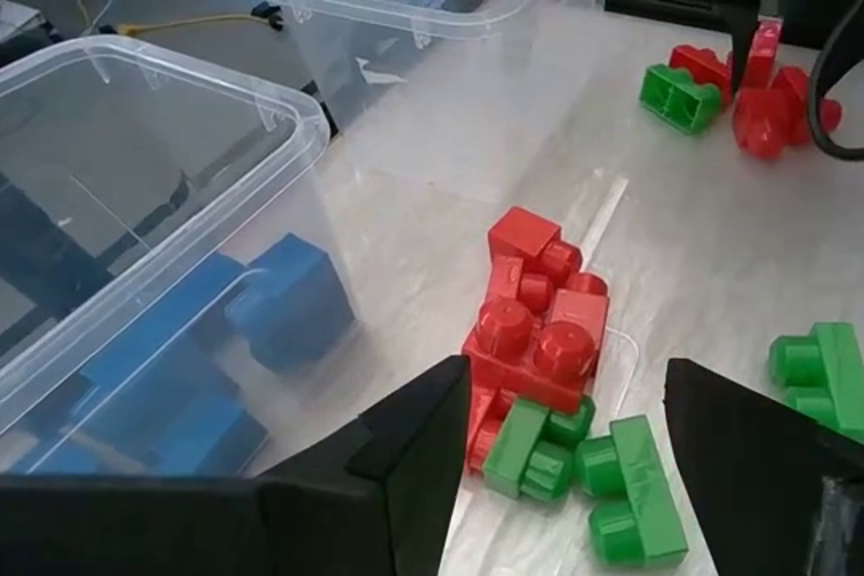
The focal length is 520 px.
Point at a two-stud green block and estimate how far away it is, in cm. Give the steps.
Pixel: (639, 538)
Endpoints: (594, 508), (667, 485)
Size in pixels = √((667 - 594)² + (508 - 485)²) = 77 px
Actual size ≈ 3.6 cm
Distance = focal length · actual size / size in pixels = 520 · 3.6 / 77 = 24.3 cm
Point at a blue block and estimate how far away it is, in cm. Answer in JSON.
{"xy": [290, 312], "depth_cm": 27.6}
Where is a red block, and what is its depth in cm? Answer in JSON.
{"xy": [692, 58], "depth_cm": 45.7}
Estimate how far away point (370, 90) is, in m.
0.359
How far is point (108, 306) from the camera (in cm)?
16.6
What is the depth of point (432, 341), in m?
0.331
